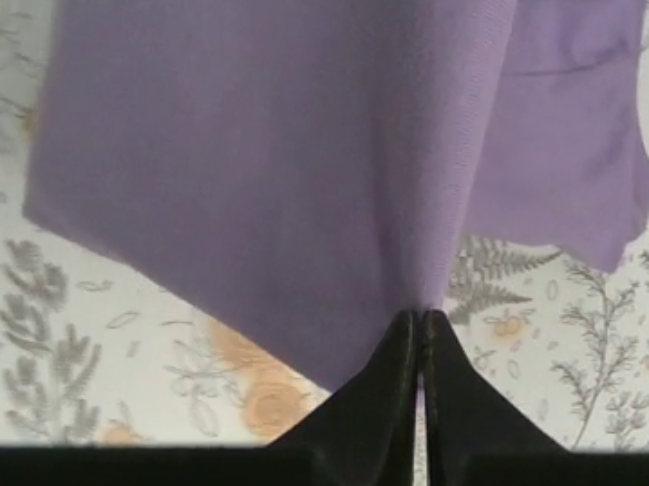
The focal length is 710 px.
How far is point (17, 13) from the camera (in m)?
0.257
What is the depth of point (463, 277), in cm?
34.3
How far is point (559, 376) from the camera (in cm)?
37.6
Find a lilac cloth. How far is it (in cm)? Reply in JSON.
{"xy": [436, 84], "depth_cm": 16.2}
